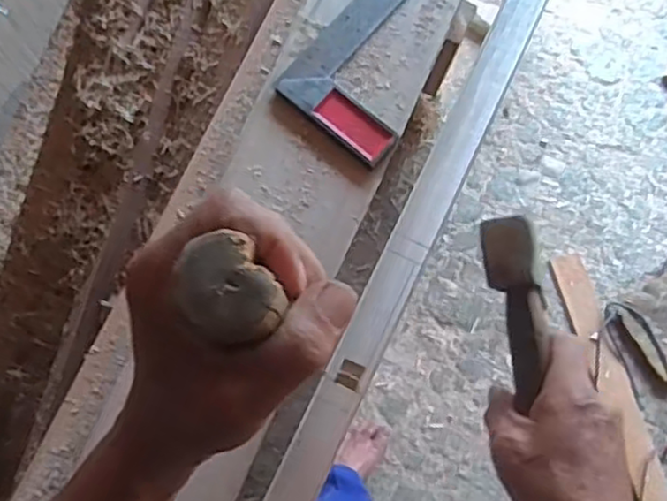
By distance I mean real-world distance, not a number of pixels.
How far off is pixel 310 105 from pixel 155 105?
313mm

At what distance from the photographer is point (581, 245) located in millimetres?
1359

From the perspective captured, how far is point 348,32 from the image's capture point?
0.68 metres

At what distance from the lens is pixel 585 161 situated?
1400mm

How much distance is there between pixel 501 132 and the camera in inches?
55.71

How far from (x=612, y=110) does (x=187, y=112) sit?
92.0 centimetres

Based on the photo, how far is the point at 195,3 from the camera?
863 millimetres

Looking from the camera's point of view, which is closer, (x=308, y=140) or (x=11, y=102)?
(x=308, y=140)

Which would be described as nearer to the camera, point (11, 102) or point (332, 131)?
point (332, 131)

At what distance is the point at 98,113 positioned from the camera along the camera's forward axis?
867 millimetres

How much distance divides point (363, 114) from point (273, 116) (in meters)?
0.08

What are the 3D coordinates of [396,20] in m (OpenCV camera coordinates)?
(0.058, -0.219, 0.683)

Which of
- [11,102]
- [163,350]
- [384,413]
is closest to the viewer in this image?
[163,350]

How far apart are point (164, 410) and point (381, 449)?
3.329 feet

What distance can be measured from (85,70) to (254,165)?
0.34m

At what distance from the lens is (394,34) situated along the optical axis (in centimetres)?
68.0

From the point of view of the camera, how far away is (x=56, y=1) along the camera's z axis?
773 millimetres

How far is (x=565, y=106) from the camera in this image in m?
1.43

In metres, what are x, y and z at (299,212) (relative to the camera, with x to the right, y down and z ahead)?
(-0.032, -0.034, 0.639)

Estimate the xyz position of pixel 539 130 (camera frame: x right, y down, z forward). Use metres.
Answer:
(0.402, -0.236, 1.417)

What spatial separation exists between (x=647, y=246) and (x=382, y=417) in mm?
598

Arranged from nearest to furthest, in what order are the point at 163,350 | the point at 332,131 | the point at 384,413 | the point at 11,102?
the point at 163,350
the point at 332,131
the point at 11,102
the point at 384,413
